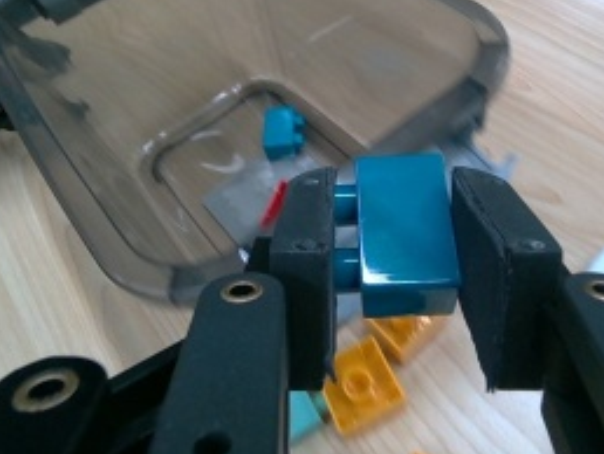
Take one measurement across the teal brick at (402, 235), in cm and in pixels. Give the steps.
Physical span ~ 1.8 cm
Edges: (358, 238), (451, 232)
Span in the image = sqrt((451 - 358)**2 + (238 - 232)**2) = 93 px
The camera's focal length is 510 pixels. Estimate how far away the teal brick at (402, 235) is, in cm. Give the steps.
Depth = focal length * physical span / span in the image = 510 * 1.8 / 93 = 9.9 cm
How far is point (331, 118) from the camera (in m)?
0.350
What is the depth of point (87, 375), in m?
0.058
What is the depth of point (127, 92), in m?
0.333
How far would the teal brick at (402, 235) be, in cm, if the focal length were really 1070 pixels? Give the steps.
Depth = focal length * physical span / span in the image = 1070 * 1.8 / 93 = 20.7 cm
